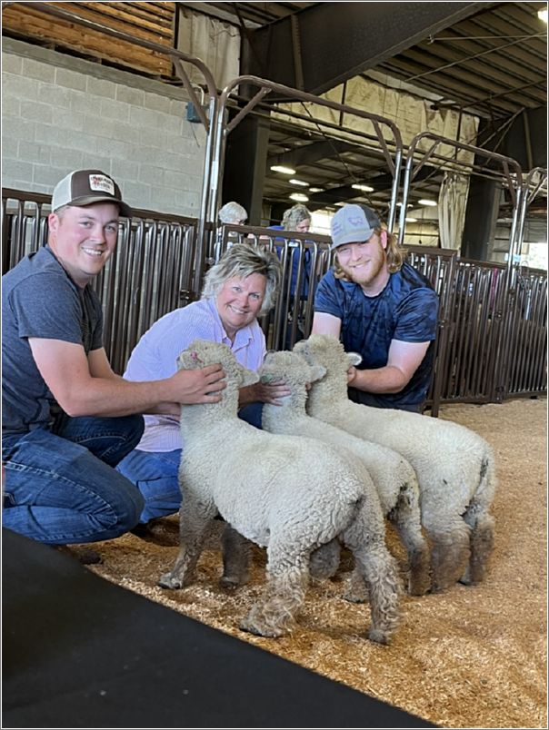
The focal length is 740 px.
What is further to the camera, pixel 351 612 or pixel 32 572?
pixel 351 612

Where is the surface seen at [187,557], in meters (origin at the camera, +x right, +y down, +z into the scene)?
(-0.28, 0.62, 2.38)

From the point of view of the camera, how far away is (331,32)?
807 cm

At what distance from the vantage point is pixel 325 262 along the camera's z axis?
5.40 meters

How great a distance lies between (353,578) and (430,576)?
36 centimetres

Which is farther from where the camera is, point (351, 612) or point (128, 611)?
point (351, 612)

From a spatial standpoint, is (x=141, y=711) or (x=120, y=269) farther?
(x=120, y=269)

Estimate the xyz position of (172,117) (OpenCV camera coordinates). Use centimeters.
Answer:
(-114, -276, 827)

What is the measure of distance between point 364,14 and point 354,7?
0.14 m

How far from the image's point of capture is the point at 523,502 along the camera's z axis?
3979 mm

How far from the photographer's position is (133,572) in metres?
2.55

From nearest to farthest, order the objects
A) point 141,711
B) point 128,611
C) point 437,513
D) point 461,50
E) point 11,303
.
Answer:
point 141,711, point 128,611, point 11,303, point 437,513, point 461,50

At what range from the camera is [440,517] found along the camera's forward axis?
2580 mm

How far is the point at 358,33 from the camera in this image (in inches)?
310

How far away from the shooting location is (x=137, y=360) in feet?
9.38

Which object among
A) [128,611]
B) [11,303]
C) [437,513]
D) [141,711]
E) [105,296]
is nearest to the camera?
[141,711]

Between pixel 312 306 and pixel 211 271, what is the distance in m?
2.47

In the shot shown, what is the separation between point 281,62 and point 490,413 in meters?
4.86

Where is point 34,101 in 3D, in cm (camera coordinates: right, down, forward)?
(-228, -251, 706)

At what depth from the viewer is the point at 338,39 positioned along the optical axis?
8.05 meters

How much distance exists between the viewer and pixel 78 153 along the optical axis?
7.44 m

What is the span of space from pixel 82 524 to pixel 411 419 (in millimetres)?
1182

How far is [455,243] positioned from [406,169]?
7843mm
